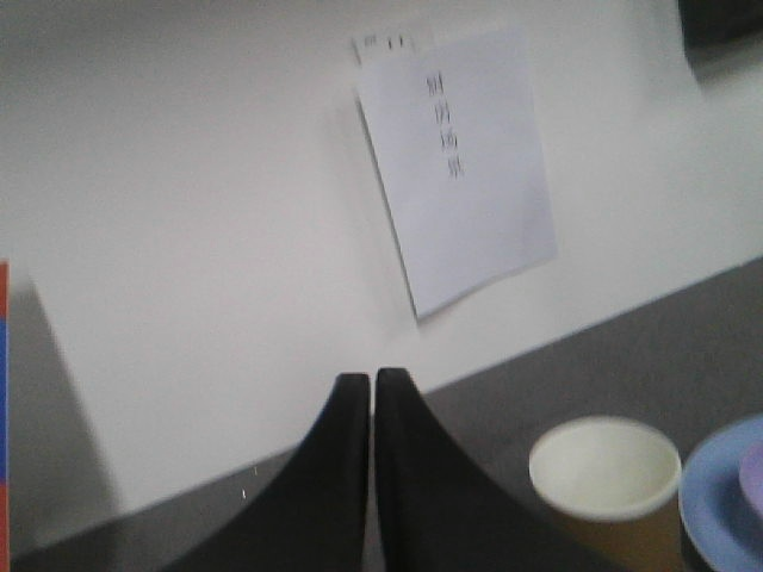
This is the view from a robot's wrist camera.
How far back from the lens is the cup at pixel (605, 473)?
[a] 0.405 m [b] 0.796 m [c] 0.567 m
a
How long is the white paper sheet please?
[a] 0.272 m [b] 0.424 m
a
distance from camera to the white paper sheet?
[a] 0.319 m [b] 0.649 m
b
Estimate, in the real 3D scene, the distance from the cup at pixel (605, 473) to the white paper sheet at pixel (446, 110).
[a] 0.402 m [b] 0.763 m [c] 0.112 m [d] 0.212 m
a
